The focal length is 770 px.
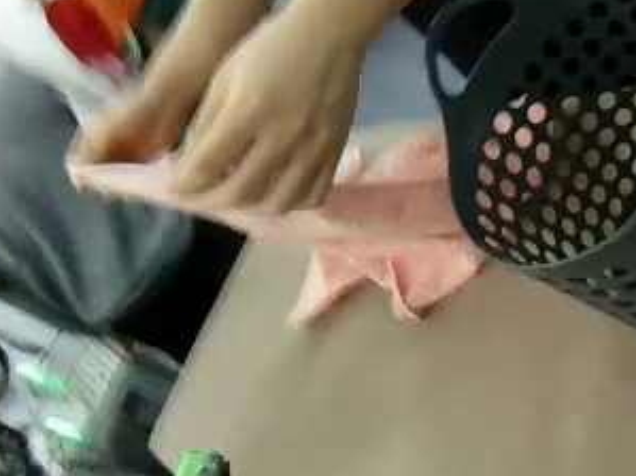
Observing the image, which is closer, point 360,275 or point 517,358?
point 517,358

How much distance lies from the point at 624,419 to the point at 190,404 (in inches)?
31.33

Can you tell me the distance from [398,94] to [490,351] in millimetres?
2679

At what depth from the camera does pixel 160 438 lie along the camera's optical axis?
123.0 centimetres

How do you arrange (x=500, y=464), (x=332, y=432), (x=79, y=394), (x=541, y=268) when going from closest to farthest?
(x=541, y=268) → (x=500, y=464) → (x=332, y=432) → (x=79, y=394)

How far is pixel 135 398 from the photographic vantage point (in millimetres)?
2349

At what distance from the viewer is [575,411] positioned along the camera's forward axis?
1.893ft

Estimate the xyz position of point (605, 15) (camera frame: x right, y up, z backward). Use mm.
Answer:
(203, 162, -511)

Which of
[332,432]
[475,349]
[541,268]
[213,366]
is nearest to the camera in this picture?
[541,268]

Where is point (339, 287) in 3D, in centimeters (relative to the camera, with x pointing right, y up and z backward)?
(2.6, -6.2, -95.5)

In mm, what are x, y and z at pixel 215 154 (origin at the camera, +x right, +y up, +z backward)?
(-64, 52, -478)

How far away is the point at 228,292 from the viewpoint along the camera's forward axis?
128.2 cm

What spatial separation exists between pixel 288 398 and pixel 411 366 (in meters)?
0.231

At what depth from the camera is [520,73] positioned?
20.86 inches

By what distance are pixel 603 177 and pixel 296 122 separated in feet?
0.771

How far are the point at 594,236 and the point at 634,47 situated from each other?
145mm

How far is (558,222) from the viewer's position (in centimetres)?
53.4

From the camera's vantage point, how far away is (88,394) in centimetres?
239.4

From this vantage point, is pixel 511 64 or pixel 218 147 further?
pixel 511 64

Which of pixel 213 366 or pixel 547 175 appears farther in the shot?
pixel 213 366

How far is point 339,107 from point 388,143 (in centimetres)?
59.4

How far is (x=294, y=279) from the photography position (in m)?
1.102

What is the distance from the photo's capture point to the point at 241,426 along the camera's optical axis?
101.3 cm
